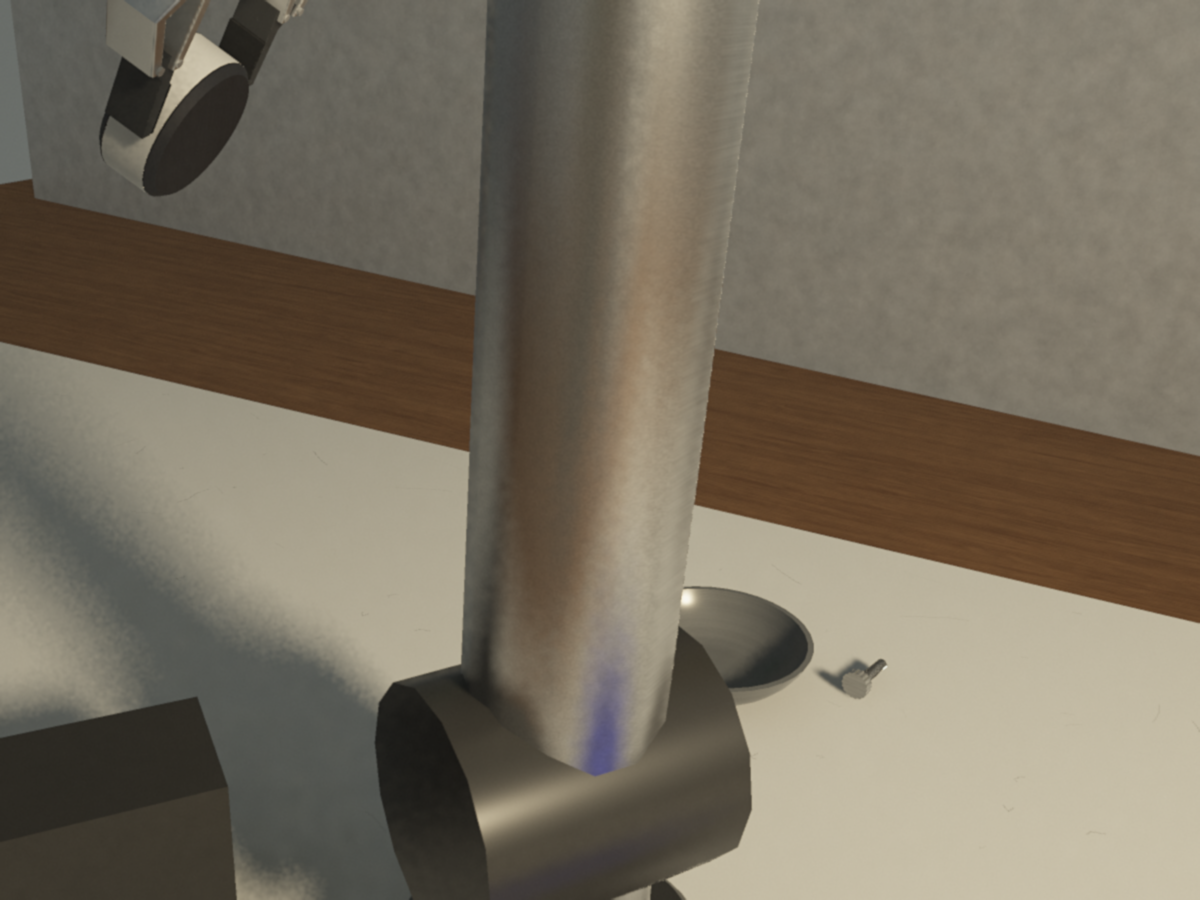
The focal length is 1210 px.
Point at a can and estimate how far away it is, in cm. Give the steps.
Pixel: (182, 123)
Opposite edges: (120, 173), (241, 65)
Apparent size = sqrt((241 - 120)**2 + (173 - 65)**2) = 162 px
Physical size ~ 8.4 cm
Depth = focal length * physical size / apparent size = 1210 * 8.4 / 162 = 62.7 cm
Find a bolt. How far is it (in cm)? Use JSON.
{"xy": [862, 679], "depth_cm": 60.1}
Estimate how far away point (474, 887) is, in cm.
33.2
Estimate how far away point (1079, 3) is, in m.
2.884
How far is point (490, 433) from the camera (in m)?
0.309
